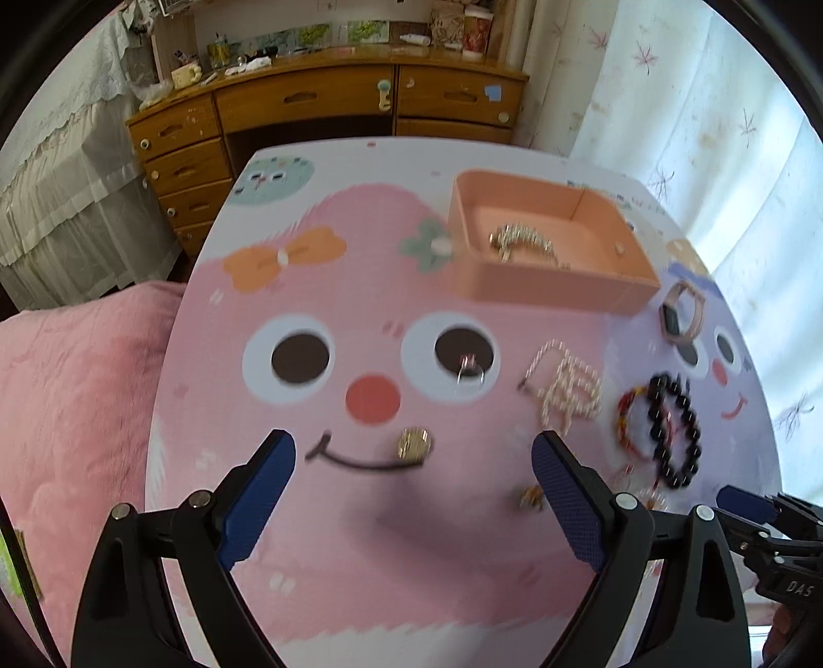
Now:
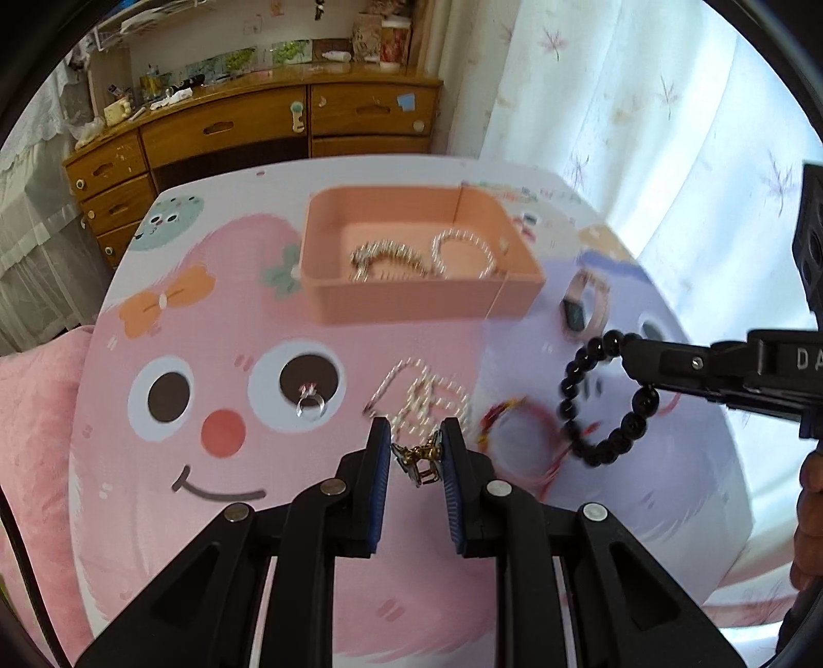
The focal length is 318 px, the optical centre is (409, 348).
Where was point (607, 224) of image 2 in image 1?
[687, 239]
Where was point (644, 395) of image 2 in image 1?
moved
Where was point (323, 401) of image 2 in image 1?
[482, 373]
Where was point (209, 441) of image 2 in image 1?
[355, 407]
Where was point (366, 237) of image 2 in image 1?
[499, 222]
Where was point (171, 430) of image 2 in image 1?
[304, 393]
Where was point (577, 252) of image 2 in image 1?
[667, 262]
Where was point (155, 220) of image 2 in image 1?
[255, 177]
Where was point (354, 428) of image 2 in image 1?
[511, 402]
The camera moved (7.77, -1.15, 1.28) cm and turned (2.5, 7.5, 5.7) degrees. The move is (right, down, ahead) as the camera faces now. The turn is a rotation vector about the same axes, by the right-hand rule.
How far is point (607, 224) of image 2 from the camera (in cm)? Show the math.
In image 1: (687, 239)
Lens distortion: too large to triangulate
Depth by eye ≈ 39.5 cm
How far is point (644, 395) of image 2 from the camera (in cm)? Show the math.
In image 1: it moved, so can't triangulate
Depth by eye ≈ 11.7 cm
